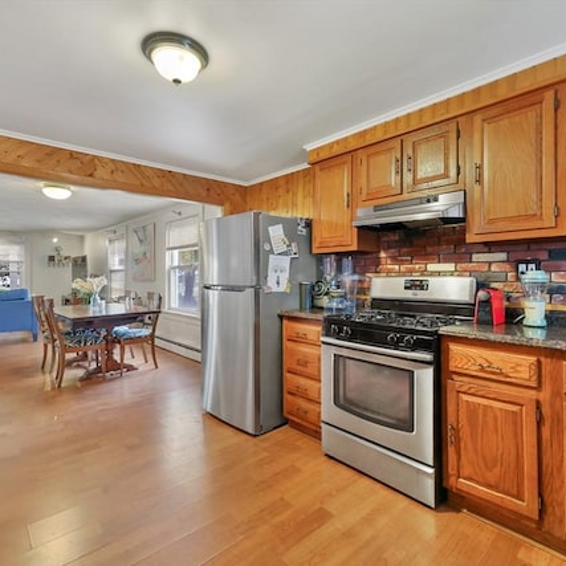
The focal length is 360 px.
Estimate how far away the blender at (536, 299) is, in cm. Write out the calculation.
Endpoints: (534, 270), (534, 328)
Actual span ~ 31.3 cm
Span in the image = 328 - 270 = 58 px
Distance from the camera = focal length * actual span / span in the image = 360 * 31.3 / 58 = 194.3 cm
